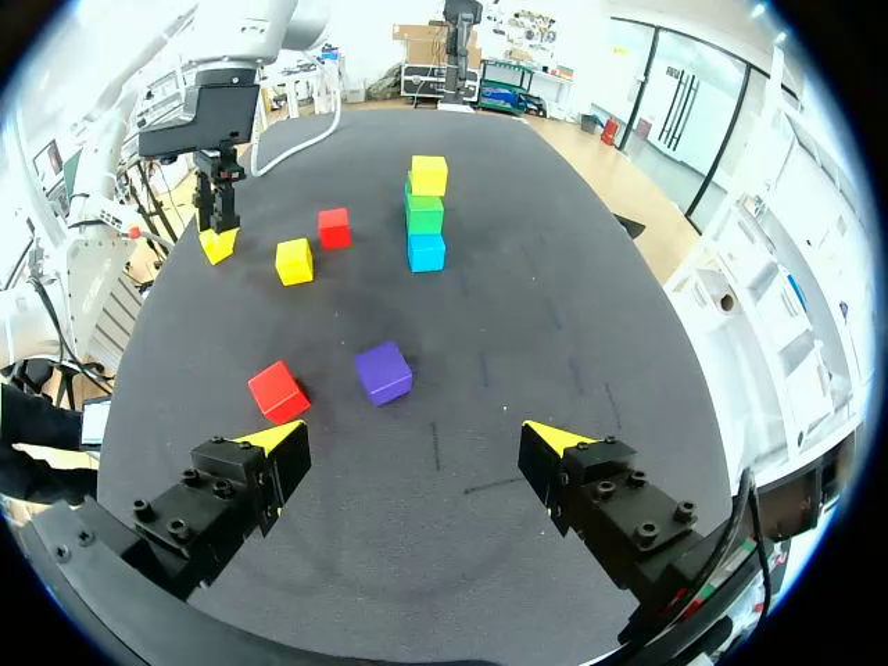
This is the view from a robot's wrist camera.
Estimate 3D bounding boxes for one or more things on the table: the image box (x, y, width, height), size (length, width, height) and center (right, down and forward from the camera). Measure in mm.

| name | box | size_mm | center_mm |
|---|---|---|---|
| purple cube | [355, 341, 57, 66] | [32, 31, 30] | [-42, 32, 199] |
| blue cube | [408, 234, 39, 39] | [31, 18, 29] | [-15, -71, 268] |

